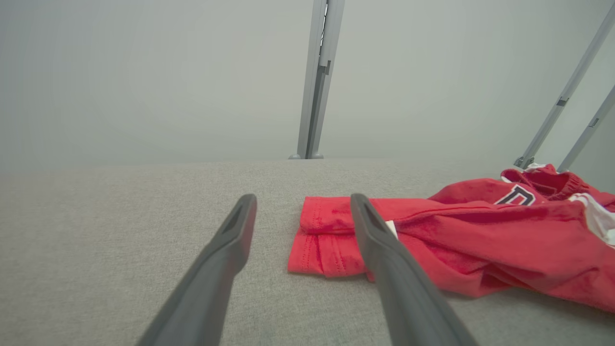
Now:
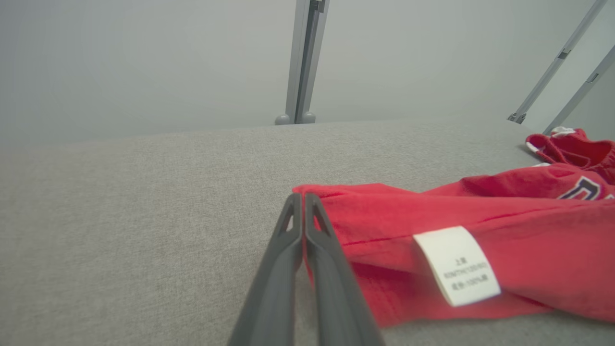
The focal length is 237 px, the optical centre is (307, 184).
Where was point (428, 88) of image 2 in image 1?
[428, 134]
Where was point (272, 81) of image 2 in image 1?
[287, 127]
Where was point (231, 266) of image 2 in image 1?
hidden
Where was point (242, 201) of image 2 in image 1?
hidden
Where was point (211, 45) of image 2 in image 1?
[239, 100]
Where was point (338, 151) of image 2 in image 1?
[326, 177]
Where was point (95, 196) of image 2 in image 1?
[147, 196]
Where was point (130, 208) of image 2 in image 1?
[170, 204]
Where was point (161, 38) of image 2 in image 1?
[202, 94]
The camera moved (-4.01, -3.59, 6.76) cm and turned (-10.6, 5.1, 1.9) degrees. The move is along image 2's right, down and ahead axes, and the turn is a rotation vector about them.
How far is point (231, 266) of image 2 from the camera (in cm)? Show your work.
In image 1: hidden, so can't triangulate
Estimated depth: about 14.6 cm
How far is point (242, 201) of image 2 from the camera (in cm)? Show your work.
In image 1: hidden, so can't triangulate
Estimated depth: about 18.9 cm
